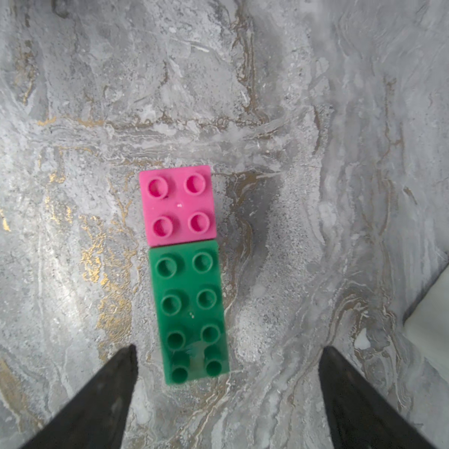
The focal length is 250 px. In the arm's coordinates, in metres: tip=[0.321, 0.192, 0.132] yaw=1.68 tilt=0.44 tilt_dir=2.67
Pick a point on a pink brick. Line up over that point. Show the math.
Pink brick: at (178, 204)
Spot straight below the gripper: (217, 328)
Offset right in the image ≈ -0.018 m
Offset up in the image ≈ 0.055 m
Image right, in the arm's axes = (cos(yaw), sin(yaw)) = (cos(1.68), sin(1.68)) = (-0.109, 0.994)
Image up, in the arm's axes = (-sin(yaw), cos(yaw)) = (-0.994, -0.109)
Move = offset right × image right + offset up × image up = -0.018 × (-0.109, 0.994) + 0.055 × (-0.994, -0.109) = (-0.053, -0.024) m
New position = tip + move = (0.321, 0.192) + (-0.053, -0.024) = (0.268, 0.168) m
Length of the move = √((-0.053)² + (-0.024)²) = 0.058 m
Lined up to begin with (within 0.02 m)? 0.058 ≥ 0.02, so no
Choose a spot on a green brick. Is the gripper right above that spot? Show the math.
Green brick: at (191, 310)
Spot straight below the gripper: (217, 328)
Offset right in the image ≈ -0.013 m
Offset up in the image ≈ 0.009 m
Image right, in the arm's axes = (cos(yaw), sin(yaw)) = (cos(1.68), sin(1.68)) = (-0.109, 0.994)
Image up, in the arm's axes = (-sin(yaw), cos(yaw)) = (-0.994, -0.109)
Move = offset right × image right + offset up × image up = -0.013 × (-0.109, 0.994) + 0.009 × (-0.994, -0.109) = (-0.008, -0.014) m
New position = tip + move = (0.321, 0.192) + (-0.008, -0.014) = (0.313, 0.178) m
Length of the move = √((-0.008)² + (-0.014)²) = 0.016 m
Lined up (within 0.02 m)? 0.016 < 0.02, so yes
